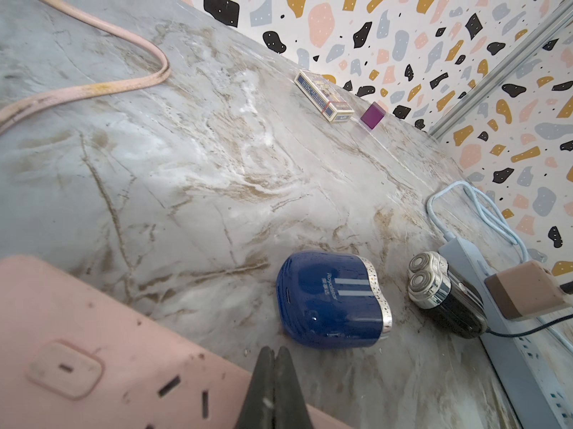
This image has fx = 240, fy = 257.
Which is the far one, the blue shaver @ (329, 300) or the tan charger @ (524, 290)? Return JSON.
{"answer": "tan charger"}

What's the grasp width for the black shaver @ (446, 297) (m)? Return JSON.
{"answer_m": 0.042}

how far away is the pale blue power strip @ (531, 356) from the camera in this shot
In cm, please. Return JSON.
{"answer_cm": 21.8}

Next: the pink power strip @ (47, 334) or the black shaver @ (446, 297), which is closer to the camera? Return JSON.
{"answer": "pink power strip"}

